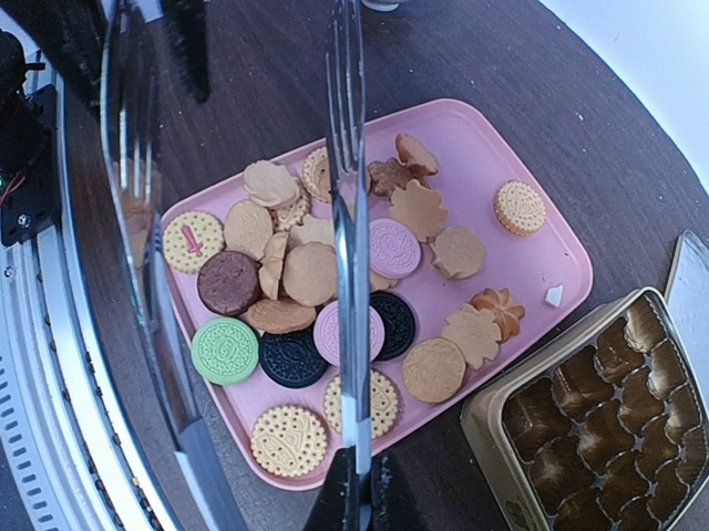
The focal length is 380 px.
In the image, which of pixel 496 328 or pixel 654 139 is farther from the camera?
pixel 654 139

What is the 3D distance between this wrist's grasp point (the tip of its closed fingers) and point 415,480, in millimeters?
161

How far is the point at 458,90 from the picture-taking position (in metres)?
0.35

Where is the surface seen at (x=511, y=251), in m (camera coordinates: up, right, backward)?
(0.009, 0.122, -0.286)

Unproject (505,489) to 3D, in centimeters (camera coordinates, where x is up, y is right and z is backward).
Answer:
(-14.7, 9.4, -20.1)

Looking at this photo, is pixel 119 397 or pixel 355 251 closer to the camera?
pixel 355 251

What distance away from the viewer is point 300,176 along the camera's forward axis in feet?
0.93

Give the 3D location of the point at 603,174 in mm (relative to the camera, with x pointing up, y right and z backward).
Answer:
(96, 262, -340)

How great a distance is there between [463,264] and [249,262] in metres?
0.15

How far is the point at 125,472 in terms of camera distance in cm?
19.7

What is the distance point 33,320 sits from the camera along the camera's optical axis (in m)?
0.22

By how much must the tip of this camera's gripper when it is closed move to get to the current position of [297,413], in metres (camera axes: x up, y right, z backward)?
(-0.039, -0.041, -0.128)

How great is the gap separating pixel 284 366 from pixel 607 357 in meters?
0.23

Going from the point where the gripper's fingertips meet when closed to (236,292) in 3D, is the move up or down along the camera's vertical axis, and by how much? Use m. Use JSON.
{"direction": "up", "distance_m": 0.035}

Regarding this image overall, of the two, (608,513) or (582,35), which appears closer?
(608,513)

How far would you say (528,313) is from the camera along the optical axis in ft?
0.88

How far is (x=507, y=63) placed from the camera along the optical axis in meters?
0.39

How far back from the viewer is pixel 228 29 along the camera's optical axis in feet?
1.16

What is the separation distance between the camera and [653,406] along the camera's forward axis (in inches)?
8.11

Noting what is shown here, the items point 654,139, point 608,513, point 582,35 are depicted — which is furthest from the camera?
point 582,35

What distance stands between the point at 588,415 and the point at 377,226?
19.6 centimetres

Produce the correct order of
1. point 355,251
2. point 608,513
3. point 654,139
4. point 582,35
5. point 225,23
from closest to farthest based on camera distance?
point 355,251 → point 608,513 → point 225,23 → point 654,139 → point 582,35

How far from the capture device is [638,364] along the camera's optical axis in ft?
0.71

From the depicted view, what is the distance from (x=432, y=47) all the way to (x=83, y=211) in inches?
15.54

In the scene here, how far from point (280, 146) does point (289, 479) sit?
252 millimetres

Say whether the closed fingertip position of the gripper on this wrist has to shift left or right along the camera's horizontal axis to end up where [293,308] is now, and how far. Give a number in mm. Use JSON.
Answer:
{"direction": "left", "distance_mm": 45}

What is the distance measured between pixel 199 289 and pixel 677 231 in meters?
0.49
